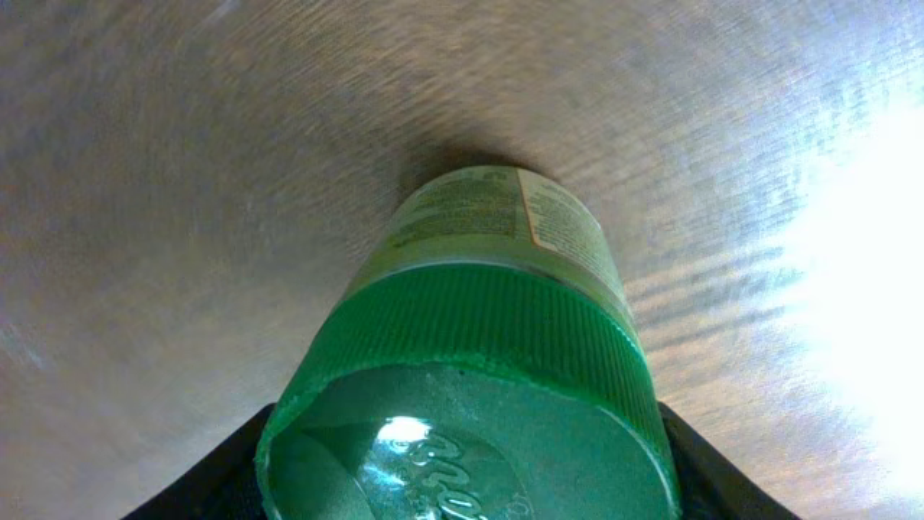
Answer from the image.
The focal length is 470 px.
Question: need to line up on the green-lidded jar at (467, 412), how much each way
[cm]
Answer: right 0.2, up 2.6

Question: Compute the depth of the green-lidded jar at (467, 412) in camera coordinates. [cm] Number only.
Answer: 6.3

